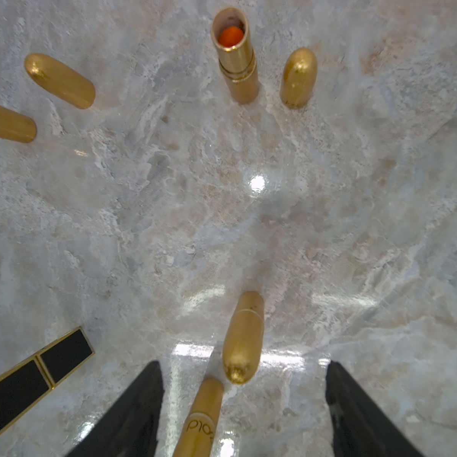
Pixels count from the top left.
[request] which way to nudge the arm for the square black-and-gold lipstick at (12, 387), left or right
Return JSON.
[reply] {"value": "left"}
[request] What distance along the pointing axis separates the jaws from the square black-and-gold lipstick at (12, 387) (meters)? Return JSON.
[reply] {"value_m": 0.024}
[request] What vertical offset, in the gripper frame, lies between the square black-and-gold lipstick at (12, 387) and the gripper's approach axis (meters)? Return JSON. Use signs: + is up.
[reply] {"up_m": -0.045}
